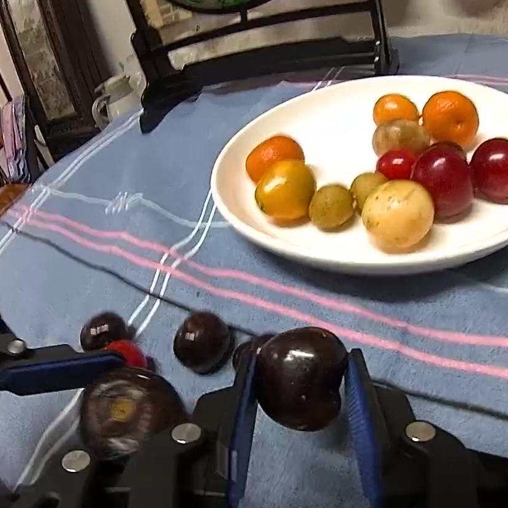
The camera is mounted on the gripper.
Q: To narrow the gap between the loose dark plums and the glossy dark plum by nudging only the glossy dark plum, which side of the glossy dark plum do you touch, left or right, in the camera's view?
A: Right.
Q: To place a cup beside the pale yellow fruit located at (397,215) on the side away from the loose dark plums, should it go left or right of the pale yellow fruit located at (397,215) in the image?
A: Right.
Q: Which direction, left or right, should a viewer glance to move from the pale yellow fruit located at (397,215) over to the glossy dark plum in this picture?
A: Left.
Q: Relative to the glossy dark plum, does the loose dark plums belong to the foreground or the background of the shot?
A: The background.
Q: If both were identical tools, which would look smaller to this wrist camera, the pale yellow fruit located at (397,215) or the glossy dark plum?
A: The pale yellow fruit.
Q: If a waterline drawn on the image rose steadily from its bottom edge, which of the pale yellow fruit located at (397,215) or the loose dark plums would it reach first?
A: The loose dark plums.
